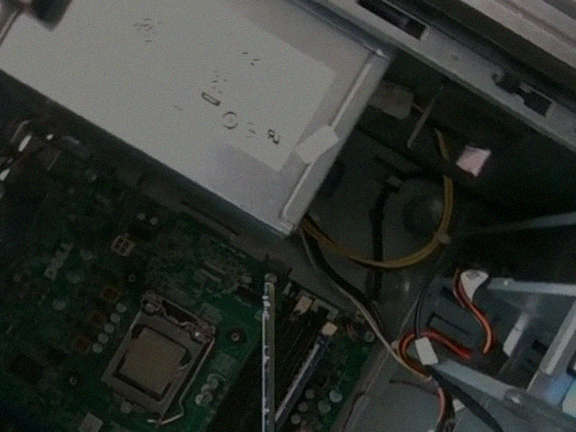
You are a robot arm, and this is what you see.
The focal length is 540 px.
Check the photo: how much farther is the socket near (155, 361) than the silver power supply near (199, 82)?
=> 0.119 m
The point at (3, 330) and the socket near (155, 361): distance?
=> 0.099 m
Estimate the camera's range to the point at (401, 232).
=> 0.361 m
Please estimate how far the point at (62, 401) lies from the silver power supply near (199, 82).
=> 0.229 m
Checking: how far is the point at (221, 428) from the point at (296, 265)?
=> 0.114 m
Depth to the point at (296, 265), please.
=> 0.350 m
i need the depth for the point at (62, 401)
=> 0.315 m
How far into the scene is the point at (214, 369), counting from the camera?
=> 0.329 m
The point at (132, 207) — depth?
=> 0.333 m
